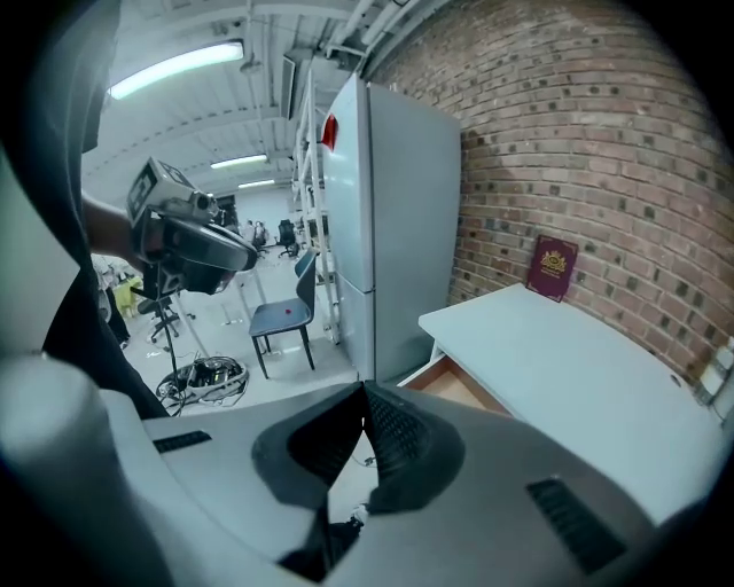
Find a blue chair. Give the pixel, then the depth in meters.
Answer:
(282, 312), 1.065 meters

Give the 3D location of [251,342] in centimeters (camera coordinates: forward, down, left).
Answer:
(139.3, 43.6, 105.1)

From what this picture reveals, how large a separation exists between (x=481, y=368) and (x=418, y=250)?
0.57 m

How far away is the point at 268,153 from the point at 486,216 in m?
4.45

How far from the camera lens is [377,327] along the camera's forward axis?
819 millimetres

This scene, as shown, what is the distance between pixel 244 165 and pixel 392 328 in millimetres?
5076

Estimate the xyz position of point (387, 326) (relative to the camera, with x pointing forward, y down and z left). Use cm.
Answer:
(84.3, 15.5, -10.4)

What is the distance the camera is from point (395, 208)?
61.8 centimetres

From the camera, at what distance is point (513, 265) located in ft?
2.07

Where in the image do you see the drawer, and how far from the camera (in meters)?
(455, 385), 0.467 meters

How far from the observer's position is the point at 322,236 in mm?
1027

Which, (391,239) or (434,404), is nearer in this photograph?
(434,404)

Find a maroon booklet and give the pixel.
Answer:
(554,267)

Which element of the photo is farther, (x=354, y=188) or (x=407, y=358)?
(x=407, y=358)

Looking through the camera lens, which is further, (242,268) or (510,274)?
(510,274)

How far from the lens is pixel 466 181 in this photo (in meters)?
0.73

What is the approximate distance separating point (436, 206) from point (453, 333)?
23.18 inches

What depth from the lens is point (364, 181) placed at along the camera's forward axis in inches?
20.91

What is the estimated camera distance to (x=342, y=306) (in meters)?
1.11

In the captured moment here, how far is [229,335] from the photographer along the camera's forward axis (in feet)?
4.81
